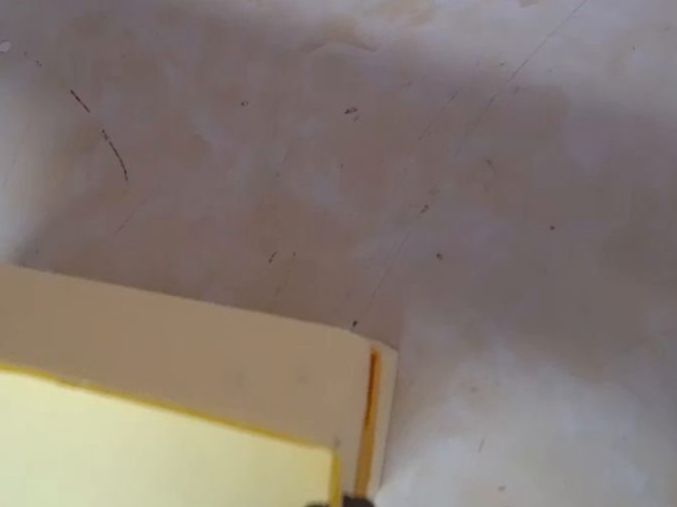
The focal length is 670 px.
Can you tell how far pixel (600, 265) is from the camera?
21.6 centimetres.
Relative to the camera, is pixel (330, 298) farther off than pixel (62, 98)?
No.
Can you tell how far pixel (641, 142) is from the camera?
22.0 centimetres.
Tell me how far into the scene pixel (427, 417) sits, measured from the camera.
21.9 centimetres.
